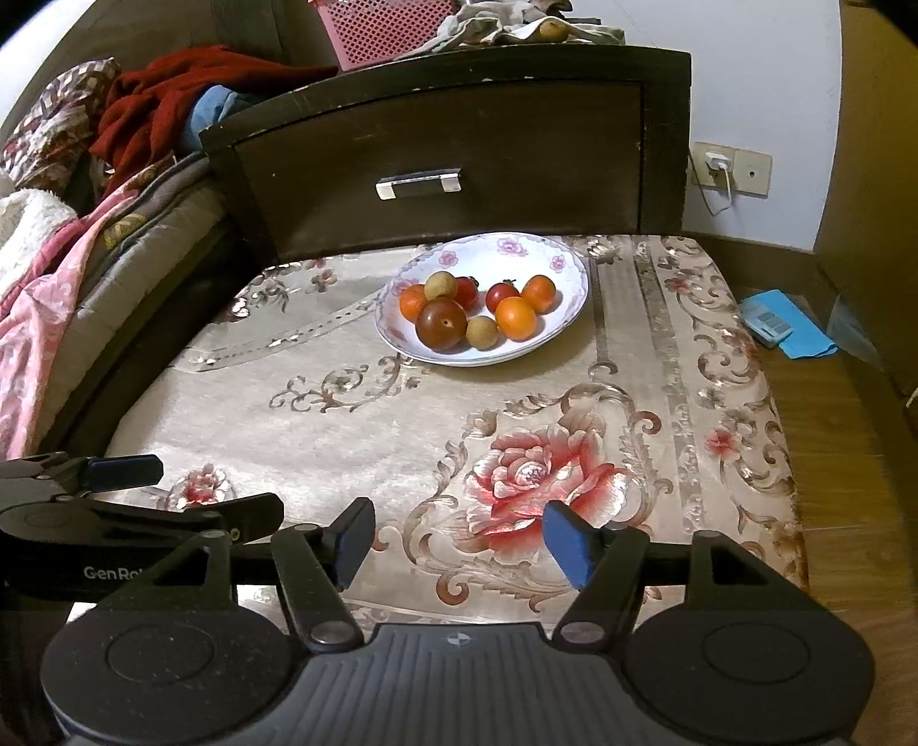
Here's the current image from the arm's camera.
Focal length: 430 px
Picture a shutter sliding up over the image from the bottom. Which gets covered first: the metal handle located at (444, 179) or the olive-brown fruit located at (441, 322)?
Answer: the olive-brown fruit
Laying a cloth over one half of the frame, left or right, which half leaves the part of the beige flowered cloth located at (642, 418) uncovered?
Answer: left
